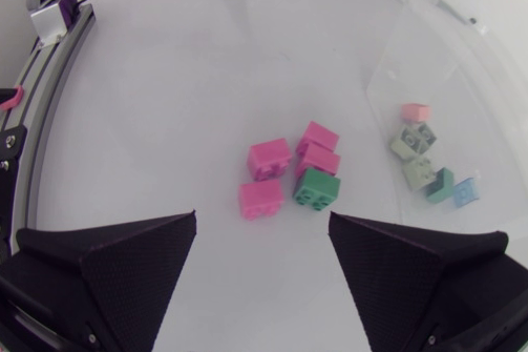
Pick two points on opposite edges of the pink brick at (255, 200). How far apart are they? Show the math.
Real span ≈ 3.4 cm
Edges: (239, 203), (283, 196)
Apparent span = √((283 − 239)² + (203 − 196)²) = 45 px
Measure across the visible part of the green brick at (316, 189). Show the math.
Real span ≈ 3.1 cm
Edges: (310, 205), (324, 172)
Apparent span = √((324 − 310)² + (205 − 172)²) = 36 px
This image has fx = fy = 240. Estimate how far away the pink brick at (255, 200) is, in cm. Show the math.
Distance from the camera = focal length × real span / apparent span = 240 × 3.4 / 45 = 18.1 cm
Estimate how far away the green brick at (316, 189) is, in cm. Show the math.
Distance from the camera = focal length × real span / apparent span = 240 × 3.1 / 36 = 20.7 cm
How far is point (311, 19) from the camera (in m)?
0.38
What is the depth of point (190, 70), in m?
0.27
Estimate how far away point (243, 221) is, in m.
0.20
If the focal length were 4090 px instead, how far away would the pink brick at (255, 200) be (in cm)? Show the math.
Distance from the camera = focal length × real span / apparent span = 4090 × 3.4 / 45 = 309.0 cm
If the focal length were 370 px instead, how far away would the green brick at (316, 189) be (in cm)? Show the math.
Distance from the camera = focal length × real span / apparent span = 370 × 3.1 / 36 = 31.9 cm
